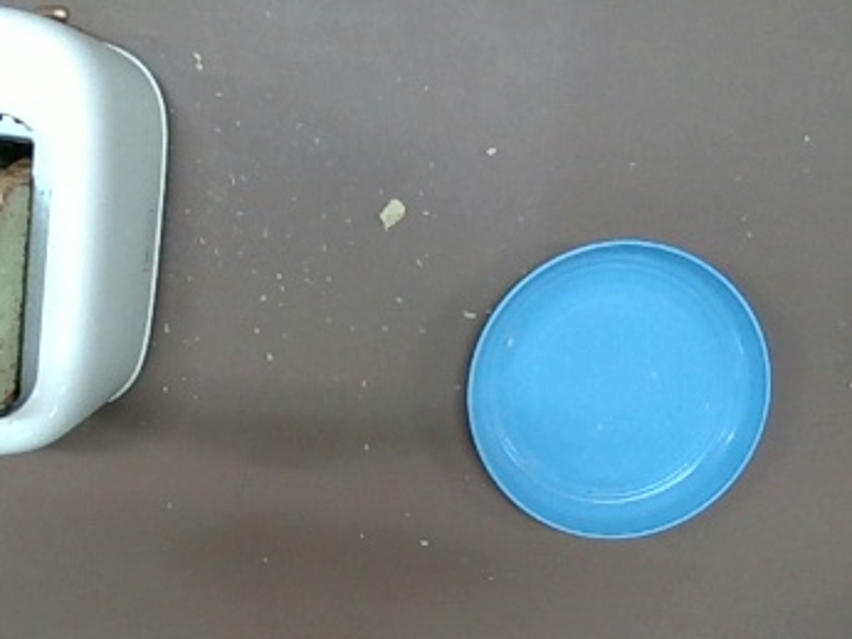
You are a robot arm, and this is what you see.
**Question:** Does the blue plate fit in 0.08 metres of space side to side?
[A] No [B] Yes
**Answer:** [A]

